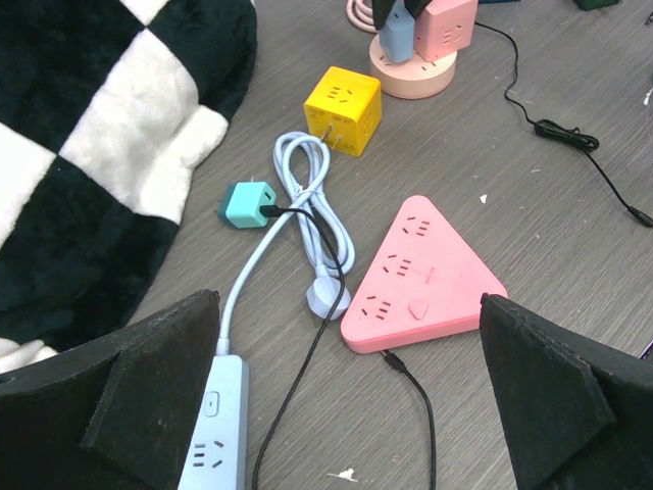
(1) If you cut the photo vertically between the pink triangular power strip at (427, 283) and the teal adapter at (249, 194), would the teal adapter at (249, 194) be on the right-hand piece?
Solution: no
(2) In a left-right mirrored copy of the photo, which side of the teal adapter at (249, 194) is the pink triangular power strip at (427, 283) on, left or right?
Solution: left
